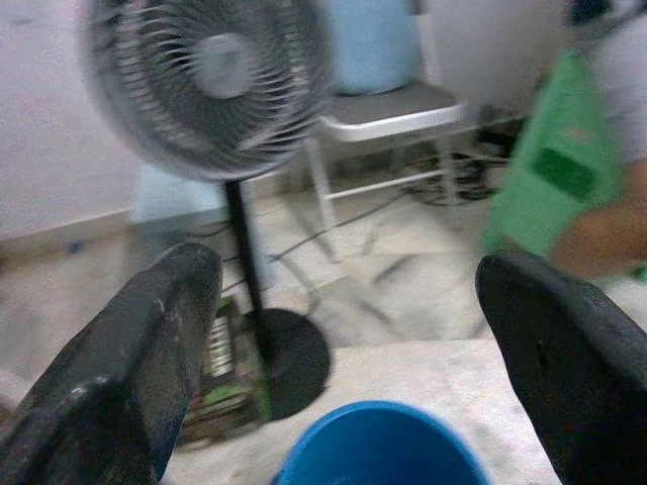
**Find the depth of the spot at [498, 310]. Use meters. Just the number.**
0.093

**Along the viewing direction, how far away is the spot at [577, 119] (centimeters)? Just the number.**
85.4

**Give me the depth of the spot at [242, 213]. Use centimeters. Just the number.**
68.1

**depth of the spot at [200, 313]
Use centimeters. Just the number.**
8.4

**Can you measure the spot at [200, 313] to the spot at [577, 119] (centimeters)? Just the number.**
98.8

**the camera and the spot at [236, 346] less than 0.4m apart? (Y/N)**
N

